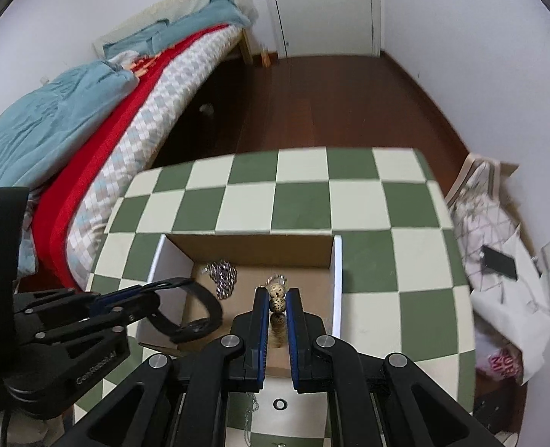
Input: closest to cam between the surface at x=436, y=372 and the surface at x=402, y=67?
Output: the surface at x=436, y=372
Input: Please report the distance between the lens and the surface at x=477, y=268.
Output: about 42.9 centimetres
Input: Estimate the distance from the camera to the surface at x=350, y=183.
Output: about 30.3 centimetres
